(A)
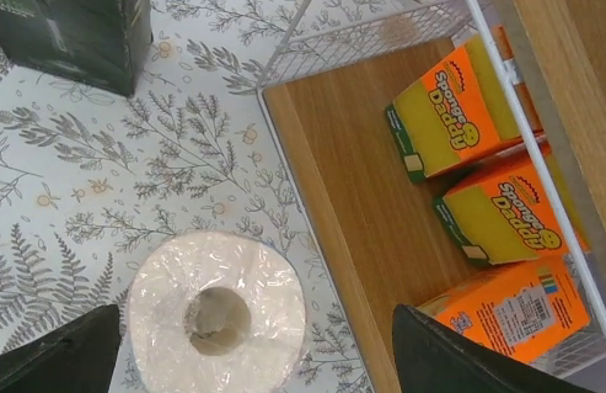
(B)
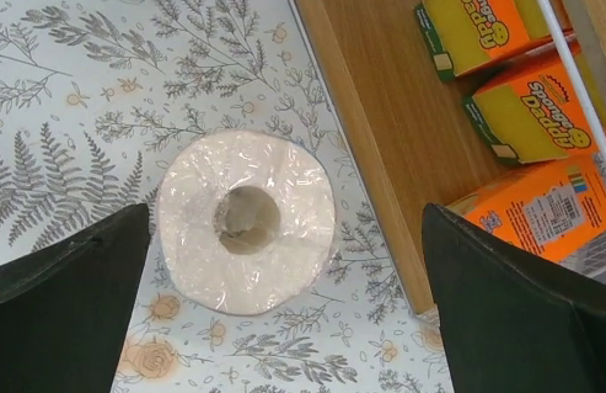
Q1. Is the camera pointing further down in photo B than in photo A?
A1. Yes.

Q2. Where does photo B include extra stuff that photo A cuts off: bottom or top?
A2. Bottom.

